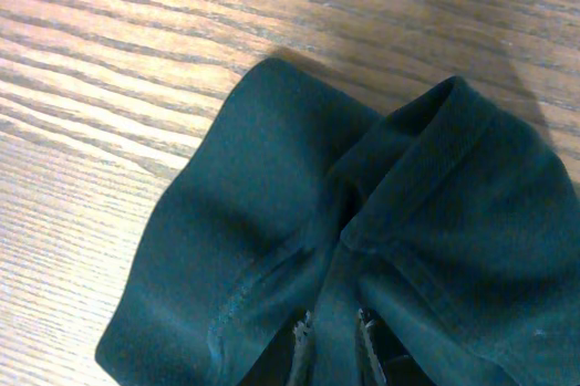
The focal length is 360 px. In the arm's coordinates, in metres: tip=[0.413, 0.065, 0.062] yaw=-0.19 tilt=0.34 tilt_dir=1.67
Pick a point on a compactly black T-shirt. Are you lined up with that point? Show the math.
Compactly black T-shirt: at (340, 209)
Spot straight below the gripper: (343, 271)
Offset right in the picture ≈ -0.002 m
Offset up in the picture ≈ 0.023 m
Picture right, in the arm's axes = (cos(yaw), sin(yaw)) = (cos(-0.19), sin(-0.19)) = (0.982, -0.189)
Picture up, in the arm's axes = (-sin(yaw), cos(yaw)) = (0.189, 0.982)
Move = offset right × picture right + offset up × picture up = -0.002 × (0.982, -0.189) + 0.023 × (0.189, 0.982) = (0.002, 0.023) m
Target = tip + move = (0.413, 0.065) + (0.002, 0.023) = (0.415, 0.088) m
Length of the move = √(0.002² + 0.023²) = 0.023 m
Lined up (within 0.02 m)? 0.023 ≥ 0.02, so no
